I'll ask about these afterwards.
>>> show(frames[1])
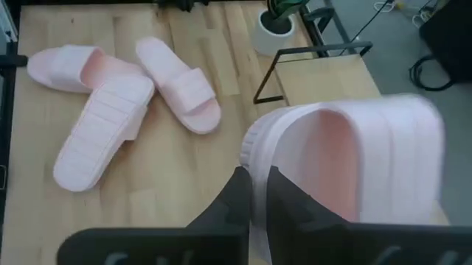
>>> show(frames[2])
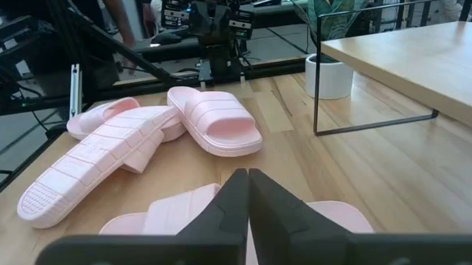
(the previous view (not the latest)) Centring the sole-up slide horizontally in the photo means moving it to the right.
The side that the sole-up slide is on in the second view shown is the left.
